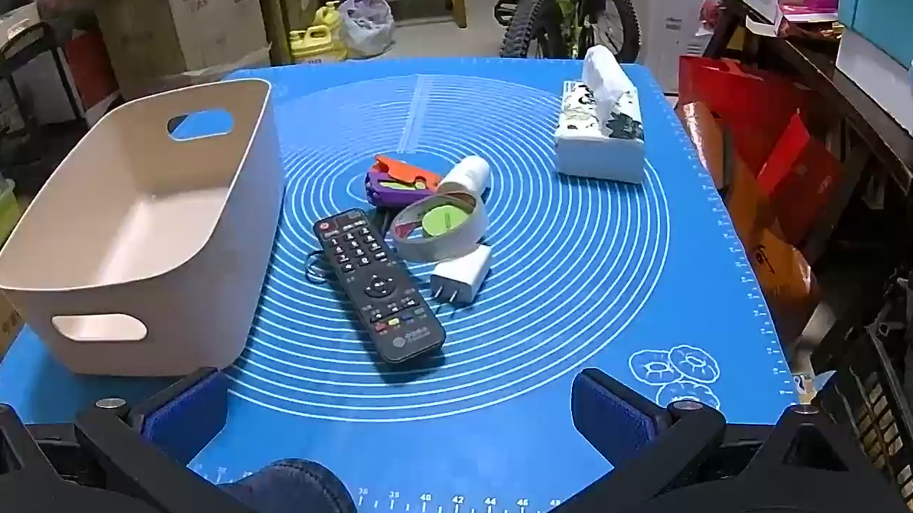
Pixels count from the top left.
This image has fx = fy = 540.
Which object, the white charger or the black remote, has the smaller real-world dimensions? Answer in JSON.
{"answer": "white charger"}
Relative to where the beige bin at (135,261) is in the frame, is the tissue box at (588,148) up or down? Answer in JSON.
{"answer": "up"}
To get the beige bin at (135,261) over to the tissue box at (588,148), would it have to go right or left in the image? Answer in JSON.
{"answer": "right"}
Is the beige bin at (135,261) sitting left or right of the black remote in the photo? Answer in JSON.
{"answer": "left"}
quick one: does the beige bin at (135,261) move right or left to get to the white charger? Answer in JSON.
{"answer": "right"}
